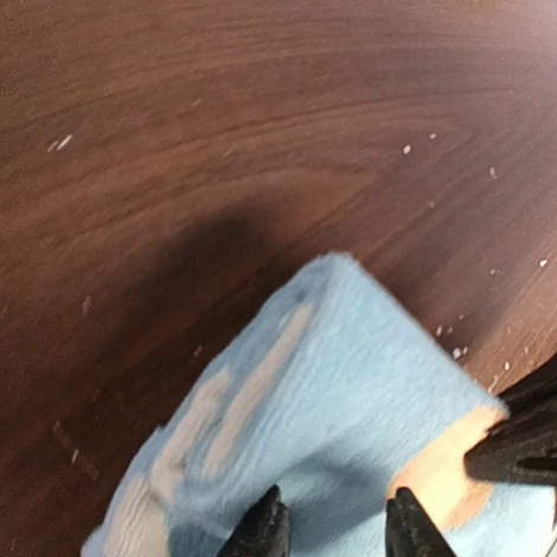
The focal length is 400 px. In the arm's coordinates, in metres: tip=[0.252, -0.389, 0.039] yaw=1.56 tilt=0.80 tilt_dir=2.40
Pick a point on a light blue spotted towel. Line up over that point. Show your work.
Light blue spotted towel: pixel (335, 387)
Going straight down, the gripper lands at: (336, 504)
Gap right in the image ≈ -0.008 m
Gap up in the image ≈ 0.032 m
Image right, in the arm's axes = (cos(yaw), sin(yaw)) = (cos(1.56), sin(1.56)) = (0.011, 1.000)
Image up, in the arm's axes = (-sin(yaw), cos(yaw)) = (-1.000, 0.011)
Move = gap right × image right + gap up × image up = -0.008 × (0.011, 1.000) + 0.032 × (-1.000, 0.011) = (-0.032, -0.008) m
Target = tip + move = (0.252, -0.389) + (-0.032, -0.008) = (0.220, -0.397) m
Distance to move = √((-0.032)² + (-0.008)²) = 0.033 m
Lined up already (within 0.02 m)? 0.033 ≥ 0.02, so no
